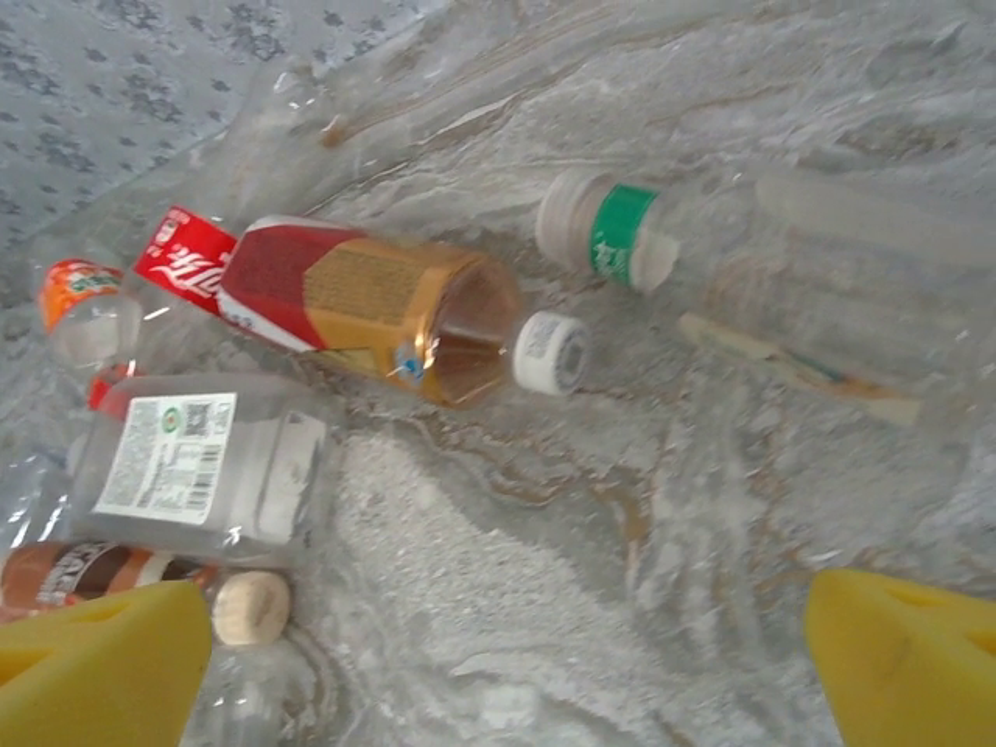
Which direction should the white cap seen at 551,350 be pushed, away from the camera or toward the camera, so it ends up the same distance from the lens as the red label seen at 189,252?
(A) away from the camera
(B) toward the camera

A

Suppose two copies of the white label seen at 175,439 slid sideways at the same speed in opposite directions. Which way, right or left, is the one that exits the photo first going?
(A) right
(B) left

B

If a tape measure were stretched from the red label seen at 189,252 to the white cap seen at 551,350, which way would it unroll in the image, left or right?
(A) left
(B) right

B

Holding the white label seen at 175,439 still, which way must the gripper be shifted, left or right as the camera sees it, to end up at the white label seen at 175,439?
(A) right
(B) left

B

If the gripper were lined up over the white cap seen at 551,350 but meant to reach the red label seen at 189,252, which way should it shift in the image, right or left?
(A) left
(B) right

A

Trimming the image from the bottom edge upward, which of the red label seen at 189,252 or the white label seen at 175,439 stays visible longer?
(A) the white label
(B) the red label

B

